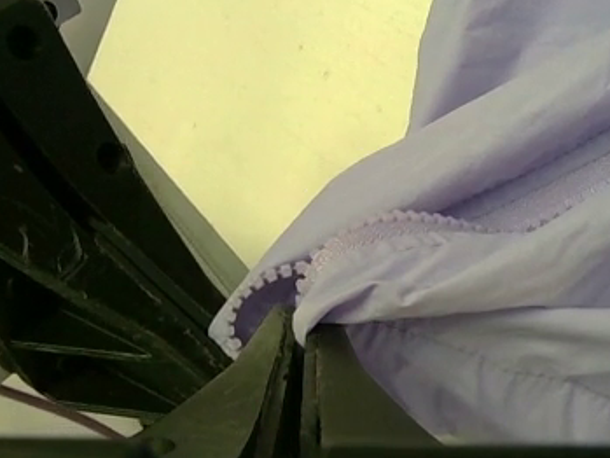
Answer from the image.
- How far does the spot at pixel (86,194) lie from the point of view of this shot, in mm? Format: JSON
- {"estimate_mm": 167}
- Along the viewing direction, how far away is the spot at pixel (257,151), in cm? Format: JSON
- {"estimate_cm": 45.8}
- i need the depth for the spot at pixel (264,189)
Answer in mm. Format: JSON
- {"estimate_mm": 447}
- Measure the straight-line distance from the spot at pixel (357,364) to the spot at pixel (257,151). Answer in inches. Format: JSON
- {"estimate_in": 14.2}
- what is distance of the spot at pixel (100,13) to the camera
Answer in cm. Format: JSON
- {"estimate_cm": 70.4}
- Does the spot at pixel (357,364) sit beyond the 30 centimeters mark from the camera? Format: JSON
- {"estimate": false}
